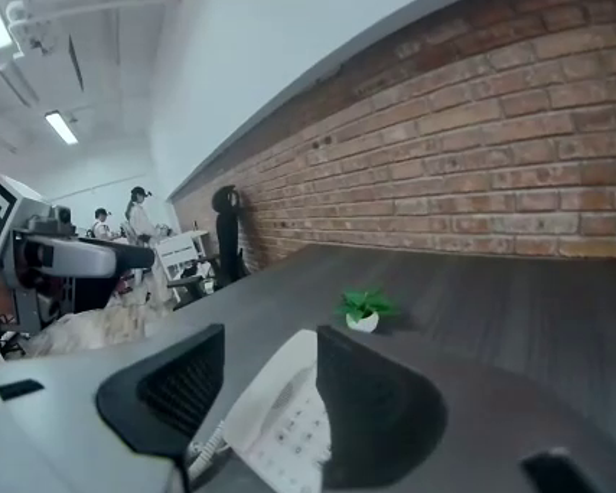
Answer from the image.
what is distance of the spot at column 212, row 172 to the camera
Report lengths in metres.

About 1.770 m

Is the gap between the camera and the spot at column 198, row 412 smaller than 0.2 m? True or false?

True

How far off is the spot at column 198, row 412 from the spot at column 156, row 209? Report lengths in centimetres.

About 496.8 cm

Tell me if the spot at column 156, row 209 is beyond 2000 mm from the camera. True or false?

True

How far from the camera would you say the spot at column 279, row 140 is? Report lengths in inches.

About 39.7 in

